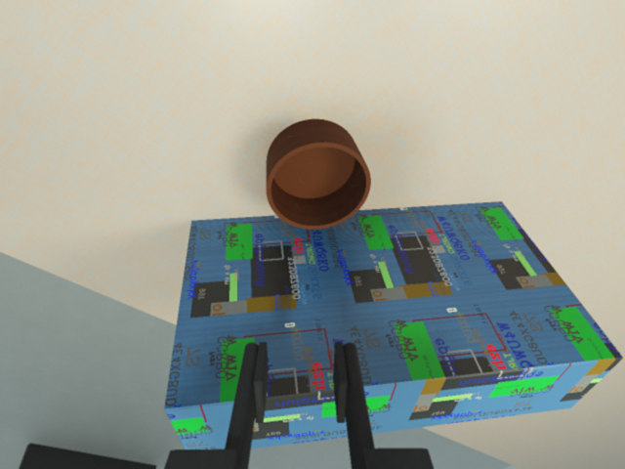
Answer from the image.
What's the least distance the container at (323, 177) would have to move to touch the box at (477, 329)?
11mm
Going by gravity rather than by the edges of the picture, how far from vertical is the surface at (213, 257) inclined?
0 deg
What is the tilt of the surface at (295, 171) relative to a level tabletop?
0 deg
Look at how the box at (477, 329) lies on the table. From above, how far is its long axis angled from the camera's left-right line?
2 deg
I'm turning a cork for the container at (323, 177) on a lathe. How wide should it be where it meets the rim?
57mm
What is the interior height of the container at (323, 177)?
27mm
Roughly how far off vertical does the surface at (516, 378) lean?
90 deg
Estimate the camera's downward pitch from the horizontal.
47 deg
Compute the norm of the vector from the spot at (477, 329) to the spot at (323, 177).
130mm
